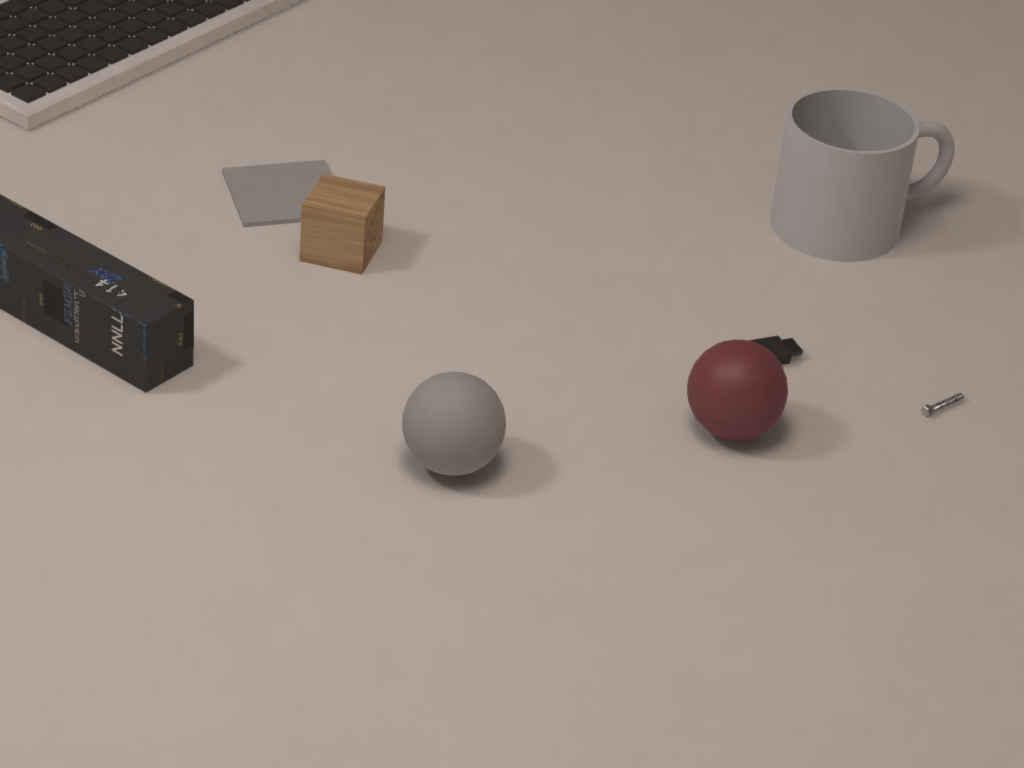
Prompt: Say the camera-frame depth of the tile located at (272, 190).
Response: 5.4 ft

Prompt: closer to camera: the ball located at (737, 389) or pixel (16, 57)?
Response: The ball located at (737, 389)

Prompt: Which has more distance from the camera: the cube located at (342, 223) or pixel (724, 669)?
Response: The cube located at (342, 223)

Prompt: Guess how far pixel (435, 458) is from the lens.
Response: 4.6 ft

